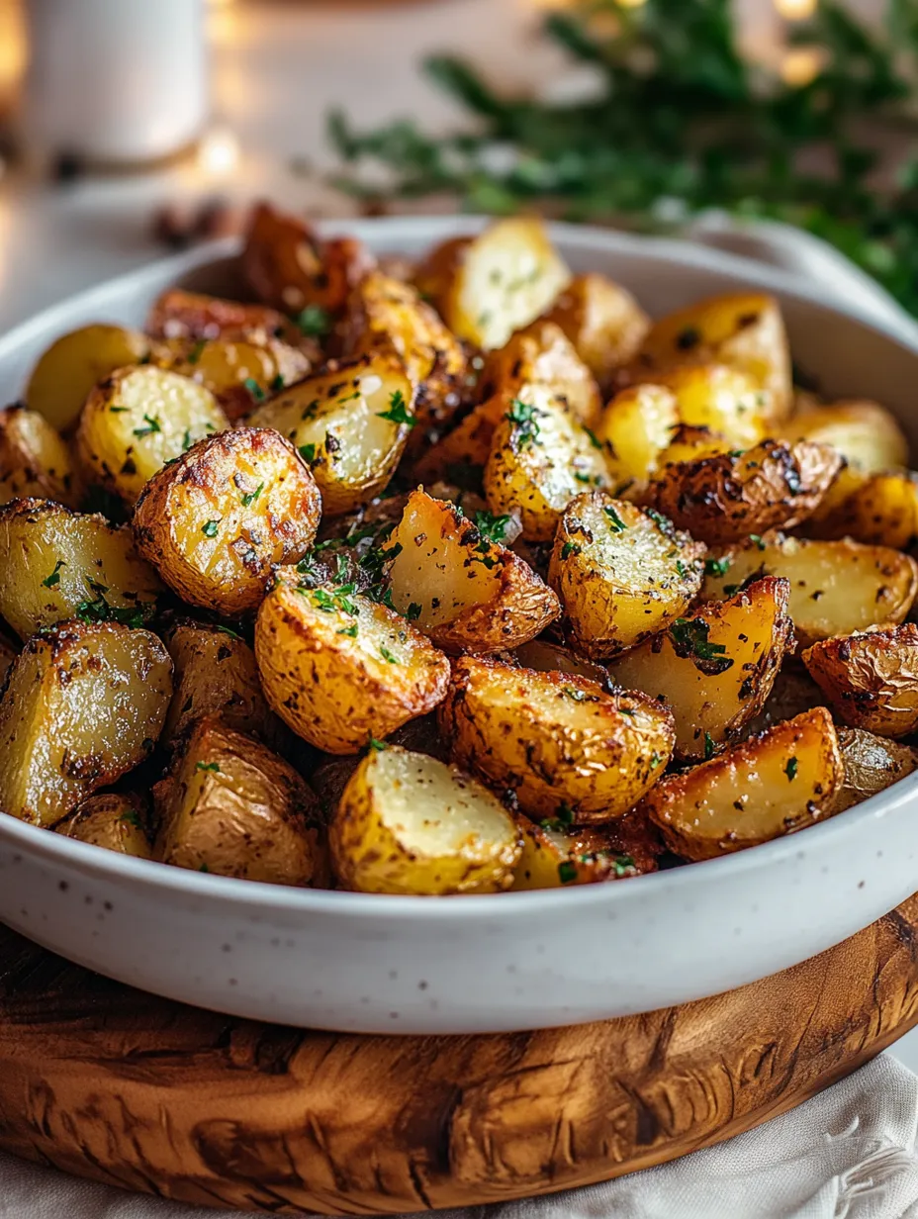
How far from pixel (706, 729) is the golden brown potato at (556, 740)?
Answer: about 5.0cm
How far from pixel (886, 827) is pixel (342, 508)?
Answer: about 15.3cm
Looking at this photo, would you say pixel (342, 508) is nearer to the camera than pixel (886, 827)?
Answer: no
